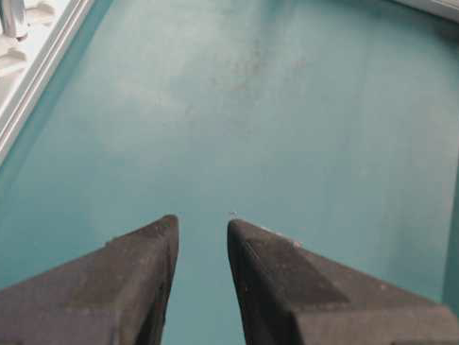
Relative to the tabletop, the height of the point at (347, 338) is 19.0 cm.
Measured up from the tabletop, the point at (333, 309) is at 18.6 cm.
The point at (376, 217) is 0.0 cm above the tabletop.
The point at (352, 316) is 18.8 cm above the tabletop.
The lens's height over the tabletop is 25.1 cm.
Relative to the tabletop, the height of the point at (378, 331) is 19.0 cm.
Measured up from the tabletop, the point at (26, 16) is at 3.1 cm.
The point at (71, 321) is 18.4 cm above the tabletop.
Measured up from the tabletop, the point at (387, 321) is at 18.9 cm.
